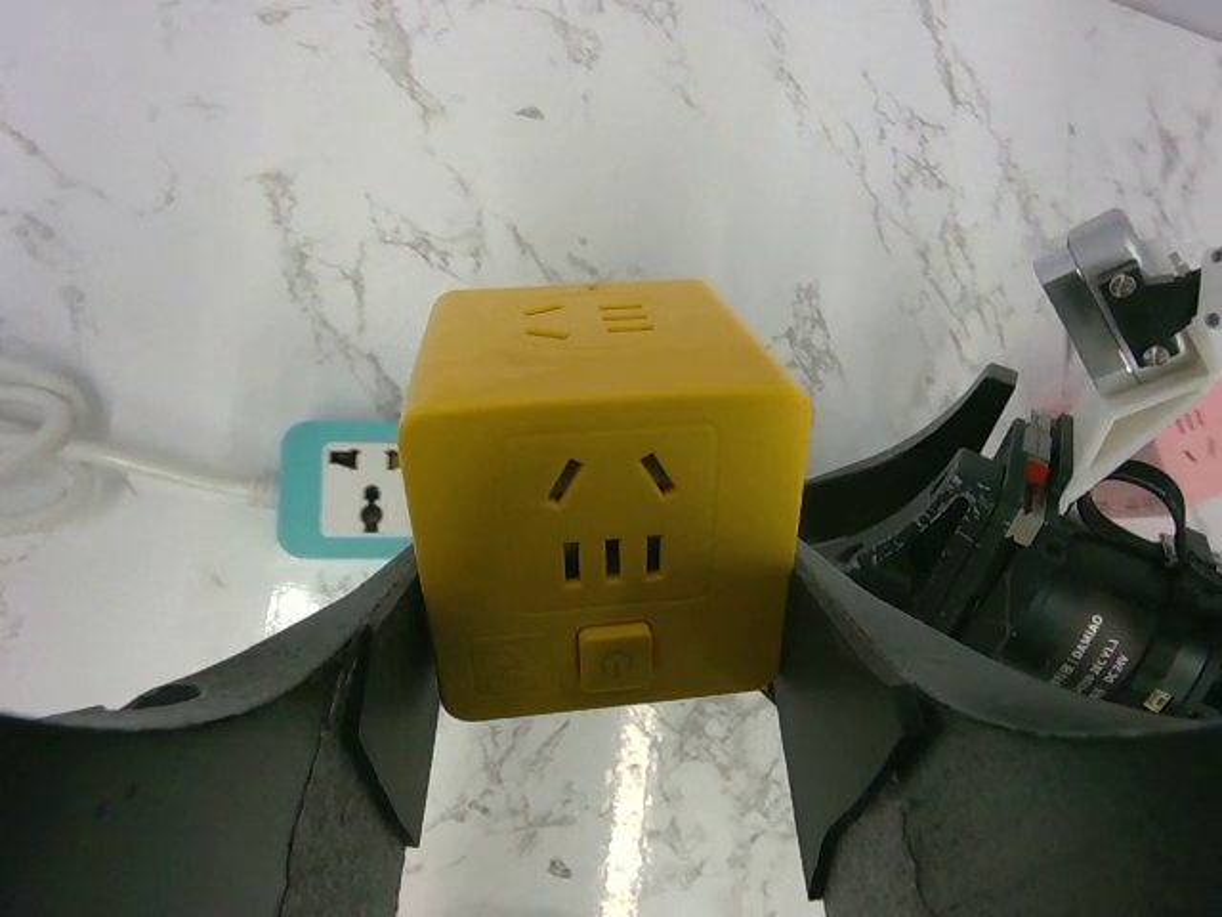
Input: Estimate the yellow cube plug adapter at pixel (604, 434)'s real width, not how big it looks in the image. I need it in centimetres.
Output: It's about 5.7 centimeters across.
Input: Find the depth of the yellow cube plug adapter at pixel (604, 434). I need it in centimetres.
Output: About 10.4 centimeters from the camera.
